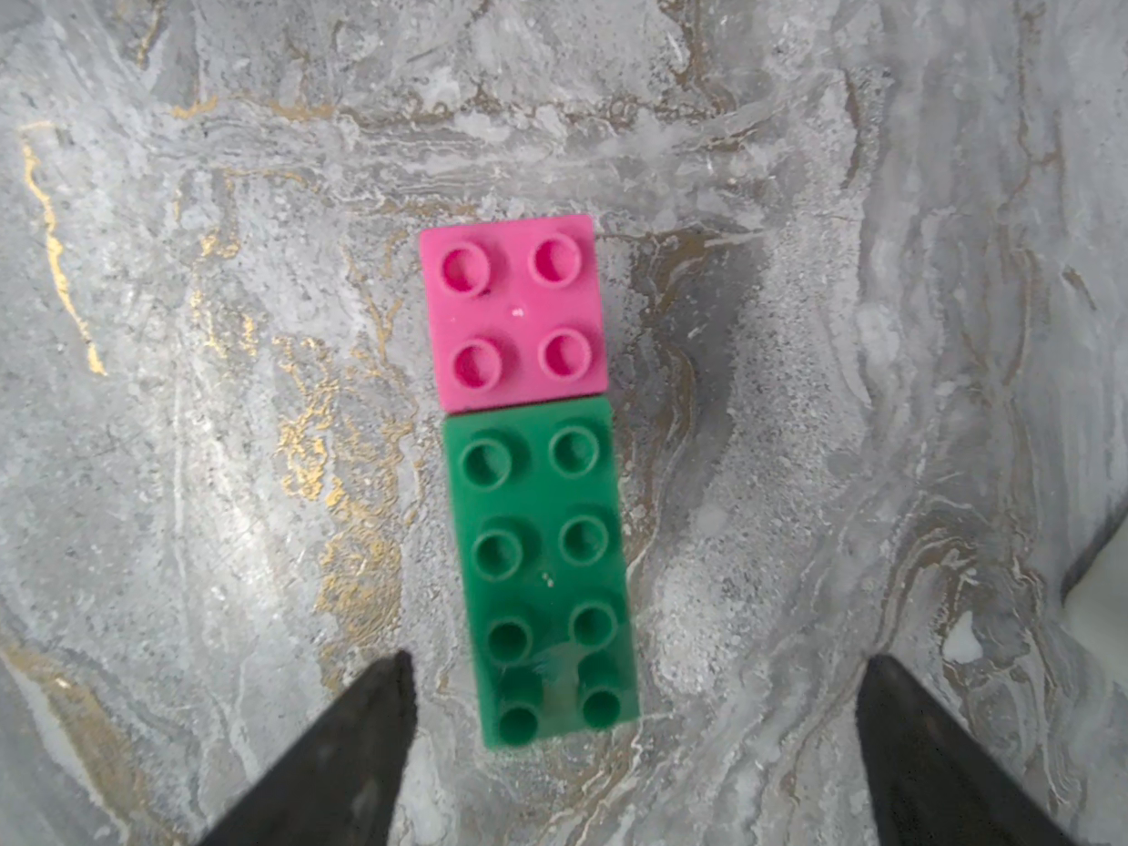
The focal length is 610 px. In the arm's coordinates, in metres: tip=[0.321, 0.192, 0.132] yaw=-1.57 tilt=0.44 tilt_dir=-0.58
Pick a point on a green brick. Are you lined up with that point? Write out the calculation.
Green brick: at (545, 567)
Spot straight below the gripper: (610, 611)
Offset right in the picture ~ -0.012 m
Offset up in the picture ~ 0.009 m
Picture right, in the arm's axes = (cos(yaw), sin(yaw)) = (cos(-1.57), sin(-1.57)) = (0.001, -1.000)
Picture up, in the arm's axes = (-sin(yaw), cos(yaw)) = (1.000, 0.001)
Move = offset right * picture right + offset up * picture up = -0.012 * (0.001, -1.000) + 0.009 * (1.000, 0.001) = (0.009, 0.012) m
Goal = tip + move = (0.321, 0.192) + (0.009, 0.012) = (0.330, 0.204) m
Distance to move = sqrt(0.009**2 + 0.012**2) = 0.015 m
Lined up (within 0.02 m)? 0.015 < 0.02, so yes
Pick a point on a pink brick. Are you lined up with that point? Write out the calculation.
Pink brick: at (515, 310)
Spot straight below the gripper: (610, 611)
Offset right in the picture ~ -0.017 m
Offset up in the picture ~ 0.055 m
Picture right, in the arm's axes = (cos(yaw), sin(yaw)) = (cos(-1.57), sin(-1.57)) = (0.001, -1.000)
Picture up, in the arm's axes = (-sin(yaw), cos(yaw)) = (1.000, 0.001)
Move = offset right * picture right + offset up * picture up = -0.017 * (0.001, -1.000) + 0.055 * (1.000, 0.001) = (0.055, 0.017) m
Goal = tip + move = (0.321, 0.192) + (0.055, 0.017) = (0.376, 0.209) m
Distance to move = sqrt(0.055**2 + 0.017**2) = 0.058 m
Lined up (within 0.02 m)? 0.058 >= 0.02, so no
